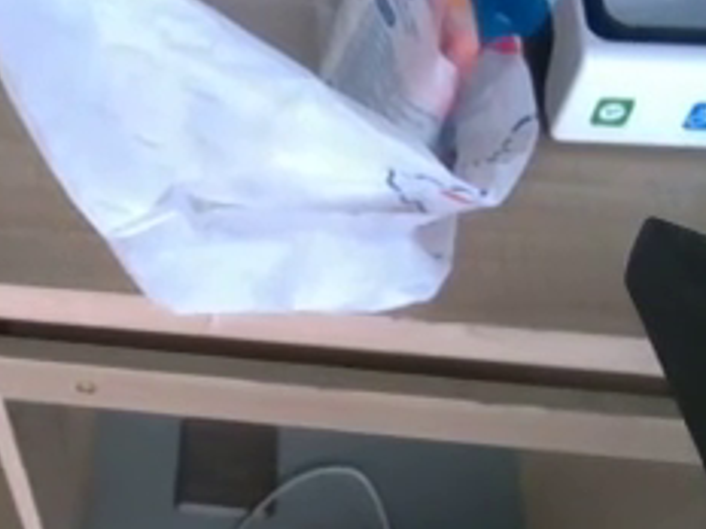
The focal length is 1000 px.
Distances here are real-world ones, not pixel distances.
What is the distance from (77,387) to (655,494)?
0.507 m

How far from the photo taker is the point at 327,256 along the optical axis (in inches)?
15.97

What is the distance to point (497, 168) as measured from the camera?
418 mm

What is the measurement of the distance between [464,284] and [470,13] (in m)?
0.123

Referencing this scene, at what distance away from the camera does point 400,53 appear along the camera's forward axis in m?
0.431

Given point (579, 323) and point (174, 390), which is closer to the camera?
point (579, 323)

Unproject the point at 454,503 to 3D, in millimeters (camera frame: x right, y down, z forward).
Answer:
(105, 266, 1152)

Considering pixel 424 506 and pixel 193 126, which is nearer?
pixel 193 126

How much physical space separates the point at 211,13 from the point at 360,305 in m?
0.141

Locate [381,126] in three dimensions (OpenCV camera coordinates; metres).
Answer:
(0.008, -0.049, 0.369)

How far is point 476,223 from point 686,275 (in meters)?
0.363

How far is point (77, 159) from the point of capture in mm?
360

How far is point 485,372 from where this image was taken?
55.5 centimetres

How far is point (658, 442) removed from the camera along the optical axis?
586 millimetres

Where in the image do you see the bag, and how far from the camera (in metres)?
[181,44], 0.341 metres

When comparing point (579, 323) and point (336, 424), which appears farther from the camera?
point (336, 424)

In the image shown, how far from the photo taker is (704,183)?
20.73 inches

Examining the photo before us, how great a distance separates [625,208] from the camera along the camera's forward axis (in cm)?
51.0
